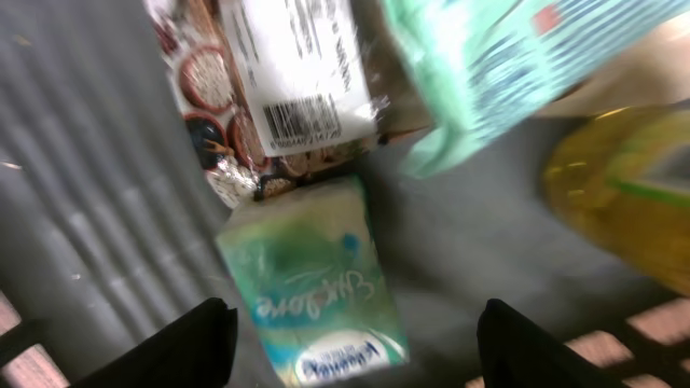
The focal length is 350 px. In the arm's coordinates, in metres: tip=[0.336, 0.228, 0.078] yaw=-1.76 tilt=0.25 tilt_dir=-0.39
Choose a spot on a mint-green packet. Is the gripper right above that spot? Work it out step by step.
Mint-green packet: pixel (295, 243)
Where the gripper would land: (340, 291)
Error right in the image: about -0.014 m
Error up in the image: about 0.015 m
Image right, in the arm's axes = (cos(yaw), sin(yaw)) = (cos(-1.76), sin(-1.76)) = (-0.188, -0.982)
Image up, in the arm's axes = (-sin(yaw), cos(yaw)) = (0.982, -0.188)
Move = error right * image right + error up * image up = -0.014 * (-0.188, -0.982) + 0.015 * (0.982, -0.188) = (0.017, 0.011) m
Goal = tip + move = (0.336, 0.228) + (0.017, 0.011) = (0.353, 0.239) m
Distance to move = sqrt(0.017^2 + 0.011^2) = 0.02025 m
Lined up (within 0.02 m)? 0.02025 >= 0.02, so no
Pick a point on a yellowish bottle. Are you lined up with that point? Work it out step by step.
Yellowish bottle: pixel (617, 176)
Where the gripper would land: (340, 291)
Error right in the image: about 0.089 m
Error up in the image: about 0.036 m
Image right, in the arm's axes = (cos(yaw), sin(yaw)) = (cos(-1.76), sin(-1.76)) = (-0.188, -0.982)
Image up, in the arm's axes = (-sin(yaw), cos(yaw)) = (0.982, -0.188)
Move = error right * image right + error up * image up = 0.089 * (-0.188, -0.982) + 0.036 * (0.982, -0.188) = (0.019, -0.094) m
Goal = tip + move = (0.336, 0.228) + (0.019, -0.094) = (0.355, 0.134) m
Distance to move = sqrt(0.019^2 + (-0.094)^2) = 0.096 m
Lined up (within 0.02 m)? 0.096 >= 0.02, so no
